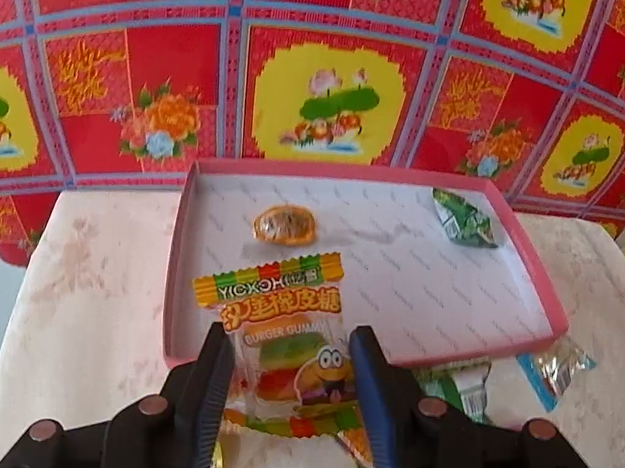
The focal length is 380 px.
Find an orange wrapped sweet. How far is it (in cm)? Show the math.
Location: (283, 226)
Endpoints: (252, 225), (316, 225)
Apparent span = 316 - 252 = 64 px
Real span ≈ 4.8 cm
Depth = focal length * real span / apparent span = 380 * 4.8 / 64 = 28.5 cm
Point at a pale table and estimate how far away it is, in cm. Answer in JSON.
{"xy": [82, 340], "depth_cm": 20.7}
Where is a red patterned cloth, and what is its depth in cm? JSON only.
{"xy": [304, 2], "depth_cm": 20.9}
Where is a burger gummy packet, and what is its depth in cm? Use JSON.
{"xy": [288, 340], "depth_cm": 11.2}
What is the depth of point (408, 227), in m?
0.31
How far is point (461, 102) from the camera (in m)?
0.27
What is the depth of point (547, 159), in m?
0.31
